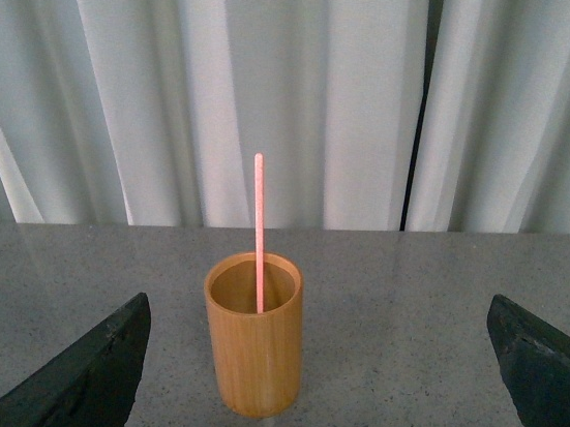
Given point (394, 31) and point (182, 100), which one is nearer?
point (394, 31)

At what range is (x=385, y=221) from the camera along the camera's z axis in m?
0.645

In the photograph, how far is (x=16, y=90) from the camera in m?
0.551

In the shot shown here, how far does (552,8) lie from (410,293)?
0.375m

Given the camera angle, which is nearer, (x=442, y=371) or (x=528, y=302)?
(x=442, y=371)

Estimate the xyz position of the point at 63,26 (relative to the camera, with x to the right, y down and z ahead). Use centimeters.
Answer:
(-30.3, -25.6, 55.3)

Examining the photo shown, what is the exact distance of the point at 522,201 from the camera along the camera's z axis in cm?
61.4

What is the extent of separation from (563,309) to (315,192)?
363mm

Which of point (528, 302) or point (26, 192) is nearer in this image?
point (528, 302)

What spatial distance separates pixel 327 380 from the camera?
1.329 feet

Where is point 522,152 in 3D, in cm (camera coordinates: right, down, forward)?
(33.0, -8.5, 57.3)

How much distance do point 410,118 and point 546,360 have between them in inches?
20.52

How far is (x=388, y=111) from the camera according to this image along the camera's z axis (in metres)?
0.547

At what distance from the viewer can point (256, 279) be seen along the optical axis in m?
0.377

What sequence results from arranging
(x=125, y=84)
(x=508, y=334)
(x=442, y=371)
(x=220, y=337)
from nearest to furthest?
(x=508, y=334), (x=220, y=337), (x=442, y=371), (x=125, y=84)

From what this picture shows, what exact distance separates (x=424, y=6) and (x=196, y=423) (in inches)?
20.20

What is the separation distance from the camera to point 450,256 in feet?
1.933

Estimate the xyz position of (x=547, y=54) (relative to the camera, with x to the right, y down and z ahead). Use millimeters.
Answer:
(320, -194, 502)

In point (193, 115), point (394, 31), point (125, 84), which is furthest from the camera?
point (193, 115)

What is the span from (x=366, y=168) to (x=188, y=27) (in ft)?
0.998

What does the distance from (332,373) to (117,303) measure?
0.274 meters

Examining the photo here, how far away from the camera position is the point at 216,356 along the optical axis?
1.141 feet

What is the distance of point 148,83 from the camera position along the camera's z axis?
0.552 meters
